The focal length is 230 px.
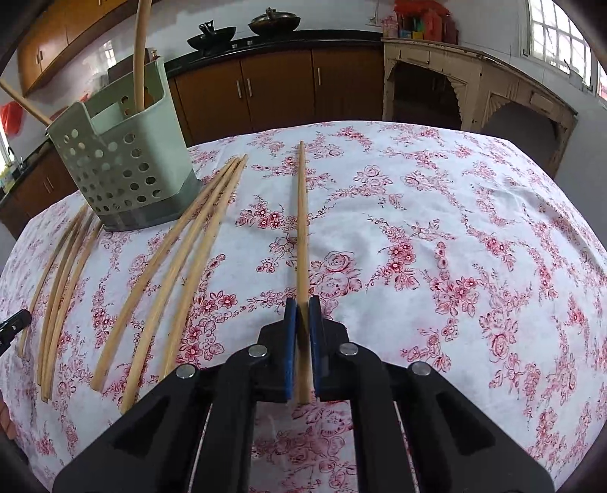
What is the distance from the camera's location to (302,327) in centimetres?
12.0

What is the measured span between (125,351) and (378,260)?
186mm

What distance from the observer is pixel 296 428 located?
8.8 centimetres

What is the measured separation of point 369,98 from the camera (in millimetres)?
1154

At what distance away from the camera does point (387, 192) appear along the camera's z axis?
0.199 metres

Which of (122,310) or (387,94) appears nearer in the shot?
(122,310)

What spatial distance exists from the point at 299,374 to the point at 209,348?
0.054 meters

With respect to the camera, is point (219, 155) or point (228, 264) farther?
point (219, 155)

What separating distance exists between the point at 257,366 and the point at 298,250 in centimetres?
9.5

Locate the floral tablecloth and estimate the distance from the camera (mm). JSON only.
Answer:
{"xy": [436, 235], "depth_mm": 161}

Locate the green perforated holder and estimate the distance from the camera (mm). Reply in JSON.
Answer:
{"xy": [121, 170], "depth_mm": 146}

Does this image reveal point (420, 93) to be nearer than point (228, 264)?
No

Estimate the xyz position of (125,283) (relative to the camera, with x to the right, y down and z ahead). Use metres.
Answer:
(-0.147, 0.031, 0.151)

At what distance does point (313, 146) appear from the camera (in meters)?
0.264

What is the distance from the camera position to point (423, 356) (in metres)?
0.106

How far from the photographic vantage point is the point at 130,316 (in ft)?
0.430

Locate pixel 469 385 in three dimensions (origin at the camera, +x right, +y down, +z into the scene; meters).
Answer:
(0.093, 0.078, 0.089)

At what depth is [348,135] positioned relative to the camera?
0.926 ft

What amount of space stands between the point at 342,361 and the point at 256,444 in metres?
0.068
